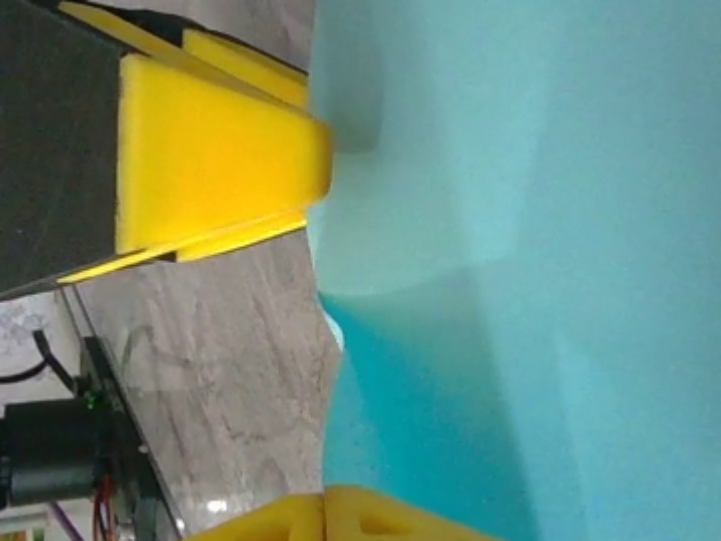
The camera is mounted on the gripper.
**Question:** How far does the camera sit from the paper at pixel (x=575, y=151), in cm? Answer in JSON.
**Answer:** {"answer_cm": 12.1}

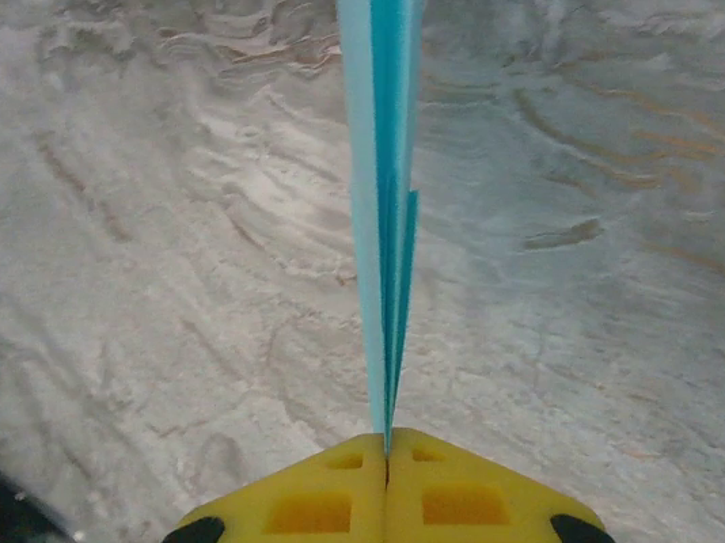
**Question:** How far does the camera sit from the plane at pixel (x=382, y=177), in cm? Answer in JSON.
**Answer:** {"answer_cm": 8.1}

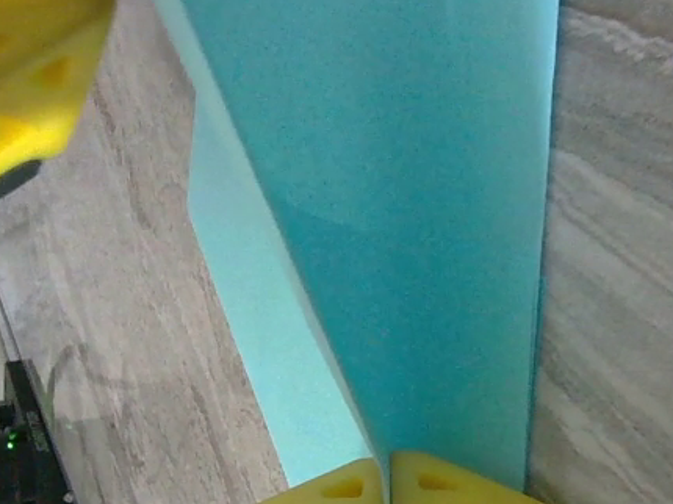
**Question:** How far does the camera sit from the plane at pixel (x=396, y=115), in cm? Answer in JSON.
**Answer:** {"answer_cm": 9.1}

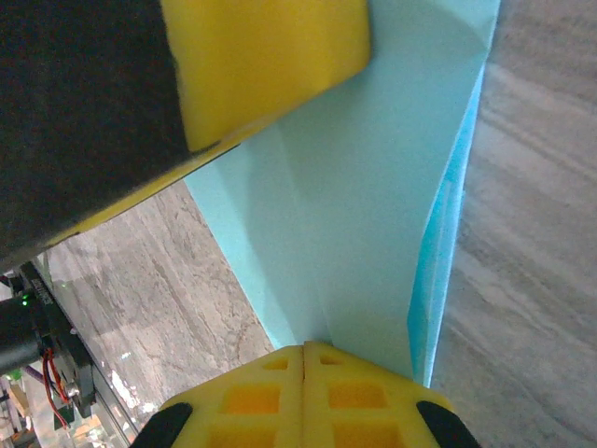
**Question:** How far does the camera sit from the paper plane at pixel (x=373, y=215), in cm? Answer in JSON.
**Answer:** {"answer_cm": 7.0}

